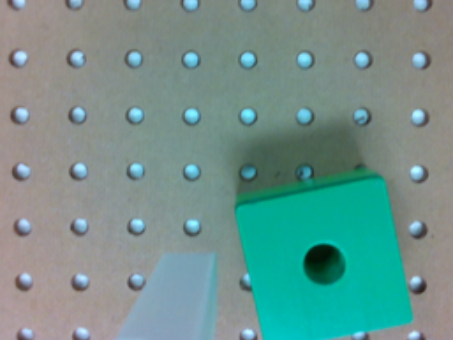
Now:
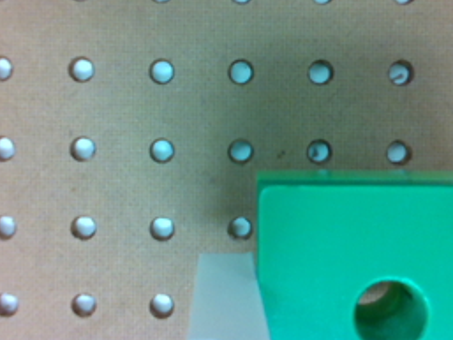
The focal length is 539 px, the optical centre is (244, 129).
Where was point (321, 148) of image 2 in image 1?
[306, 170]
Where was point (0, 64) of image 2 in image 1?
[77, 111]
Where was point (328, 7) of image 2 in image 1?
[310, 71]
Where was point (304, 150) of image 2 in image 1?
[293, 171]
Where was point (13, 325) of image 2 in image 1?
[85, 296]
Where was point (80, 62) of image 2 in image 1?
[133, 109]
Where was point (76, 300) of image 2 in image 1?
[131, 278]
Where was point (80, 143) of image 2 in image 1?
[133, 167]
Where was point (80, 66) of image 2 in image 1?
[133, 112]
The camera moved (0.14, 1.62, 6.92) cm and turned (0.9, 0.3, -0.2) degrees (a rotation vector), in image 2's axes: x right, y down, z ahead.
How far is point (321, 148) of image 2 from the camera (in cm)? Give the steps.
Match in image 1: (306, 170)
Lens distortion: small
Corrected for the turn = (306, 170) rotated by (-0.9, -0.3, 0.2) degrees = (303, 179)
Disparity in y = 179 − 148 = 31 px
Pixels from centre = 179 − 129 = 50 px
Depth = (focal length × move down − pixels from centre × move ahead) / disparity = (539 × 1.62 − 50 × 6.92) / 31 = (873.18 − 346) / 31 = 527.18 / 31 = 17.0 cm
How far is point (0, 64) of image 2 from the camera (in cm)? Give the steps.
Match in image 1: (77, 111)
Lens distortion: small
Corrected for the turn = (77, 111) rotated by (-0.9, -0.3, 0.2) degrees = (74, 119)
Disparity in x = 74 − 0 = 74 px
Pixels from centre = 74 − 244 = -170 px
Depth = (focal length × move right − pixels from centre × move ahead) / disparity = (539 × 0.14 − (-170) × 6.92) / 74 = (75.46 − (-1176.4)) / 74 = 1251.86 / 74 = 16.9 cm
